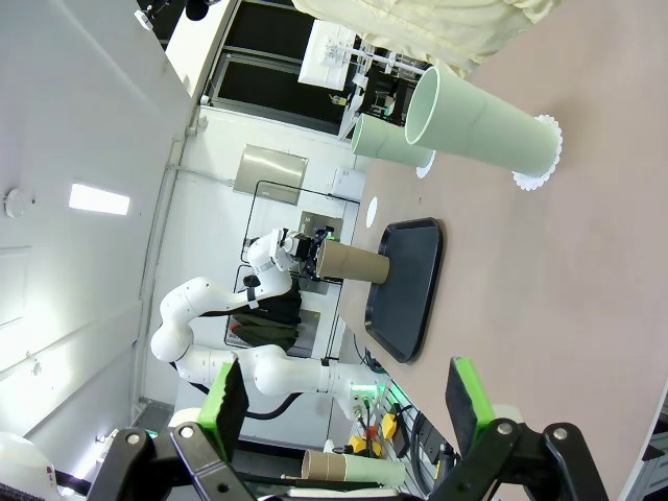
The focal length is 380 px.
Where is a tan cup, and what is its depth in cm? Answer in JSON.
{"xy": [339, 261], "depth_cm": 83.0}
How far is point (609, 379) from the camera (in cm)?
24.0
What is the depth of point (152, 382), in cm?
428.0
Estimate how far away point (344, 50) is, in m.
2.930
